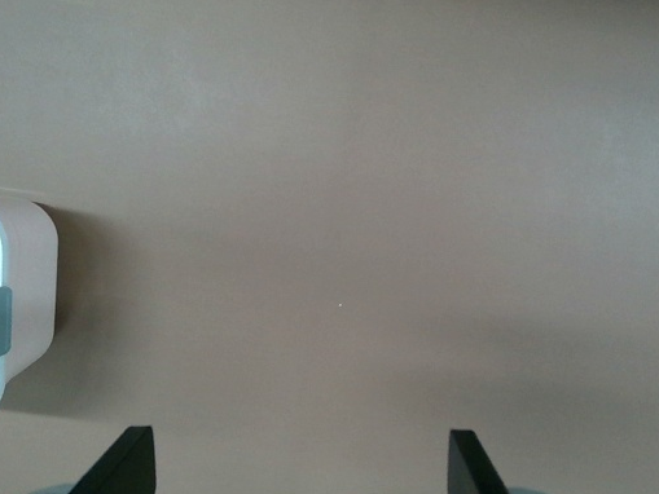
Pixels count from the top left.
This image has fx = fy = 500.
[request] what is distance of the point at (514, 300) to the camera
Measure in centimeters.
[reply] 58.6
[request] Estimate the real-world distance between the point at (229, 296) and the point at (275, 397). Measure in centimeters.
[reply] 13.7
[request] Find the depth of the point at (229, 296). Measure in centimeters.
[reply] 59.6
[request] What's the length of the vector from the point at (11, 254) to the point at (413, 493) (centimeters)?
[reply] 52.9
[request] If you stretched a string from the point at (552, 404) straight to the point at (263, 1), how long would it be (centimeters)?
[reply] 57.8
[request] 30cm — is the point at (263, 1) closer than that to the camera?
[reply] nope
[request] Report the depth value at the point at (11, 254). Measure in centimeters.
[reply] 47.0
[request] Find the distance between the point at (275, 397) and the camera. Measure in centimeters.
[reply] 61.0
